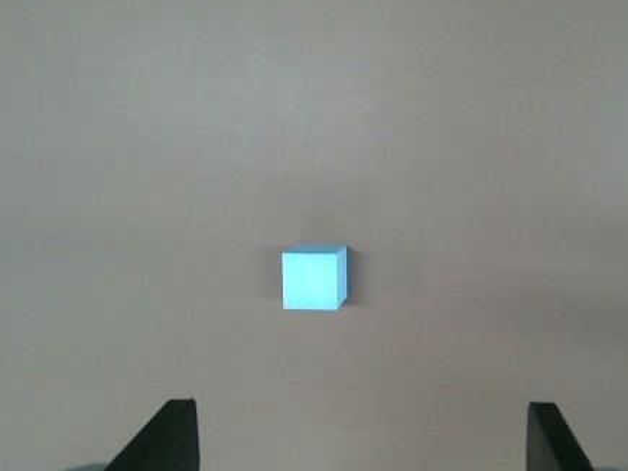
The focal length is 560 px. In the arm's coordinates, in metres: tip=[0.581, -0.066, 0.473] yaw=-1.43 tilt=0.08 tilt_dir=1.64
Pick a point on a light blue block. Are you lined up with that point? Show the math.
Light blue block: pixel (314, 268)
Going straight down, the gripper lands at: (424, 242)
Error right in the picture ~ -0.115 m
Error up in the picture ~ -0.019 m
Picture right, in the arm's axes = (cos(yaw), sin(yaw)) = (cos(-1.43), sin(-1.43)) = (0.140, -0.990)
Picture up, in the arm's axes = (-sin(yaw), cos(yaw)) = (0.990, 0.140)
Move = error right * picture right + error up * picture up = -0.115 * (0.140, -0.990) + (-0.019) * (0.990, 0.140) = (-0.035, 0.111) m
Goal = tip + move = (0.581, -0.066) + (-0.035, 0.111) = (0.546, 0.045) m
Length of the move = sqrt((-0.035)**2 + 0.111**2) = 0.116 m
Lined up (within 0.02 m)? 0.116 >= 0.02, so no
